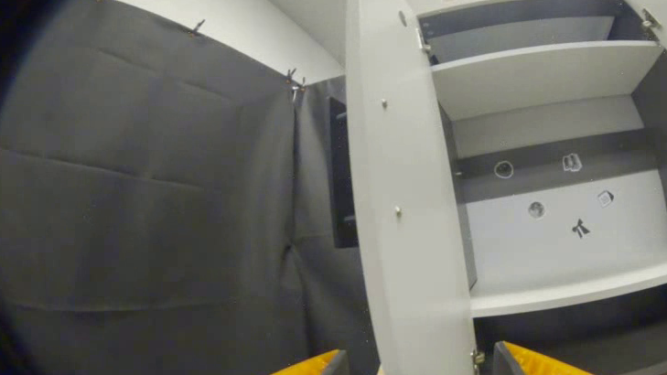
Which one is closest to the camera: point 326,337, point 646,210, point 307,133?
point 646,210

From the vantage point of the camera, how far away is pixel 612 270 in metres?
0.387

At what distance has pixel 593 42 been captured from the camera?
0.322 meters

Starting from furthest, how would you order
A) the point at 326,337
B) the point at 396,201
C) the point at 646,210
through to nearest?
the point at 326,337 → the point at 646,210 → the point at 396,201

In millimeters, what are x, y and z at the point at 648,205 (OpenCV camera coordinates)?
(670, 31, 355)

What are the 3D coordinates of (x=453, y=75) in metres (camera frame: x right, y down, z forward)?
(0.217, -0.253, 0.496)

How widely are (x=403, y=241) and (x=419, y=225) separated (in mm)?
48

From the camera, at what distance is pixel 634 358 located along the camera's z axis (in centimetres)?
22.0

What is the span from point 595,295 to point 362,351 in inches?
26.82

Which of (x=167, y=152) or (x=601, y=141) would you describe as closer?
(x=601, y=141)

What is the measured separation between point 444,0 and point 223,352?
1.245 m

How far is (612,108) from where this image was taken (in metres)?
0.432

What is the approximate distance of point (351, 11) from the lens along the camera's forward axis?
260 millimetres

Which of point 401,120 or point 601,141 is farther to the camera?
point 601,141

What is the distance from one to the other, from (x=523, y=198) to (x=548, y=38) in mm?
491

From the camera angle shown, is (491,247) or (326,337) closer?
(491,247)

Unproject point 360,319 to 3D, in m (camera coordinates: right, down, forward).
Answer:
(0.060, 0.430, 0.763)

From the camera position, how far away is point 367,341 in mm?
738

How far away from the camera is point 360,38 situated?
24.3cm

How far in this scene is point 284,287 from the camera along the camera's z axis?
33.98 inches

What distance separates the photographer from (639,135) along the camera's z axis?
0.382 m

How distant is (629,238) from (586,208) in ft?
0.467

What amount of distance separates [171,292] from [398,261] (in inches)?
31.05
